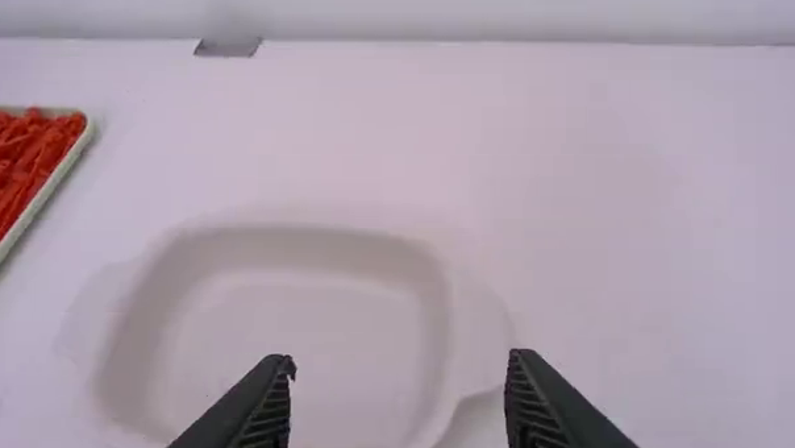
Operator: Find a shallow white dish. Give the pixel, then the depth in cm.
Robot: (273, 324), 31.5 cm
